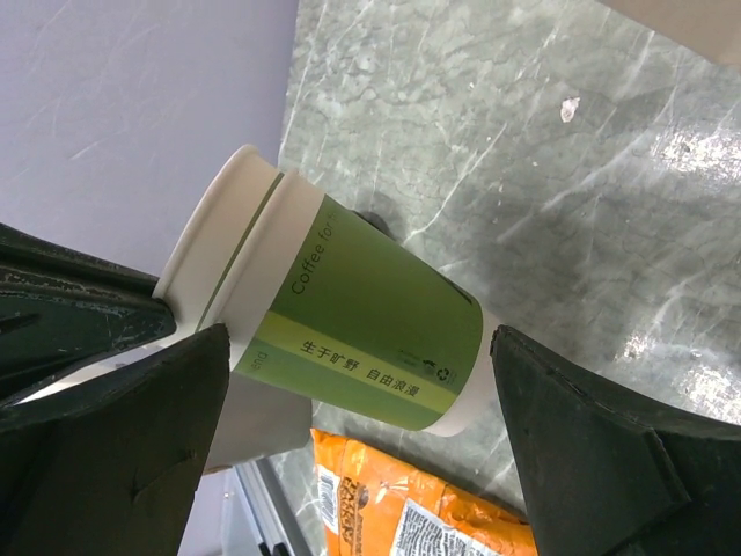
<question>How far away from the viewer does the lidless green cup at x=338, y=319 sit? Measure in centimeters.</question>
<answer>15.2</answer>
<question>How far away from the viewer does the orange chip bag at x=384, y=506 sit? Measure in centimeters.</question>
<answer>27.0</answer>
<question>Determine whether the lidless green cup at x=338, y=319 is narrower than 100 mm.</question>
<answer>Yes</answer>
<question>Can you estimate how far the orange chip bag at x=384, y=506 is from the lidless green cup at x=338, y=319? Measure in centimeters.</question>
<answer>17.1</answer>
